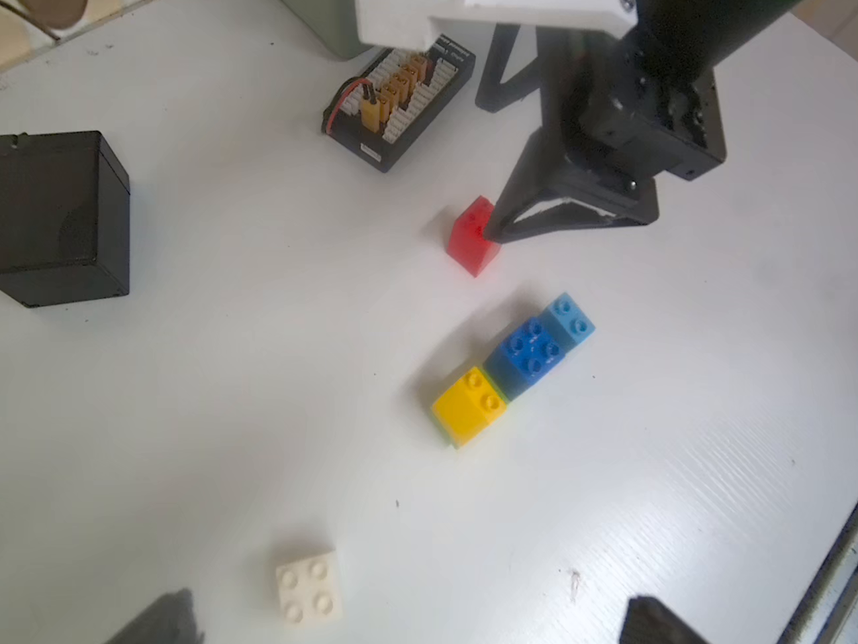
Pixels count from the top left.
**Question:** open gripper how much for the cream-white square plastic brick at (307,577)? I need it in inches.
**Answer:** ~1.2 inches

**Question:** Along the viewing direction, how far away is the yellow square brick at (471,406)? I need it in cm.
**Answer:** ~27.2 centimetres

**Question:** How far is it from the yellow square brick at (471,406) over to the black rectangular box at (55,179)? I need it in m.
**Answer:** ~0.302 metres

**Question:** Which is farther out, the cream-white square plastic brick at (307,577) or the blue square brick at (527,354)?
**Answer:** the blue square brick

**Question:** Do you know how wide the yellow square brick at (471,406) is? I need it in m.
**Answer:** ~0.040 metres

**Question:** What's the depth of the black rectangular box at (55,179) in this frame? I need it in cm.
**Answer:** ~29.0 centimetres

